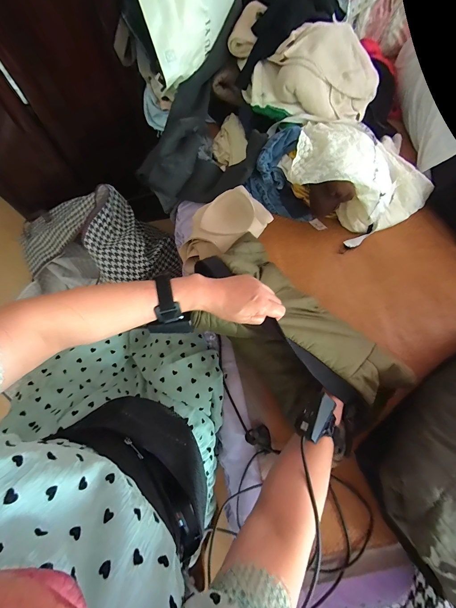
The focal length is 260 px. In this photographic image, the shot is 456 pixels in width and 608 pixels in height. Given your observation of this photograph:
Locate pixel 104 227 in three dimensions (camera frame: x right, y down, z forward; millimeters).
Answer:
(-398, -245, 840)

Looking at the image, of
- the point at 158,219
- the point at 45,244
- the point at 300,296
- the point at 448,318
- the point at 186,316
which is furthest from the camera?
the point at 158,219

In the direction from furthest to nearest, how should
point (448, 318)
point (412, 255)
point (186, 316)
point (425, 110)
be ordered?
point (425, 110), point (412, 255), point (448, 318), point (186, 316)

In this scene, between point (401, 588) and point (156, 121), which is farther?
point (156, 121)

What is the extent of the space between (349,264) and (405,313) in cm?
17.2

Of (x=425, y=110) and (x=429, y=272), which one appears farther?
(x=425, y=110)

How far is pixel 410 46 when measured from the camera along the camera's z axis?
0.837 meters

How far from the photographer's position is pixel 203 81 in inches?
29.92

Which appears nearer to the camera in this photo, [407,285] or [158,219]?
[407,285]

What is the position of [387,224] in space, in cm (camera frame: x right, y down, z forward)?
(42.0, -20.8, 68.5)

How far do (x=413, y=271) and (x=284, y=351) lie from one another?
0.437m

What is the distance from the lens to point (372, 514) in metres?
0.482

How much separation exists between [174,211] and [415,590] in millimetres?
984

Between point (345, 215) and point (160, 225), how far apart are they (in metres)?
0.944

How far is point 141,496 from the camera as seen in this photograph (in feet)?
0.895

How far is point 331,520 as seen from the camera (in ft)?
1.616

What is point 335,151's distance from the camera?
1.936 ft

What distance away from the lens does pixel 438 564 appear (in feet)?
1.004

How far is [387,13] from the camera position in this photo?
0.903 m

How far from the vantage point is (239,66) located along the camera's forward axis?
741mm

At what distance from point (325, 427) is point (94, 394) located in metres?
0.400

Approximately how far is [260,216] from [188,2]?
1.717 ft

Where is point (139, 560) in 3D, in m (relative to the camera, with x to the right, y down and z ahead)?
(-0.073, 0.211, 0.215)
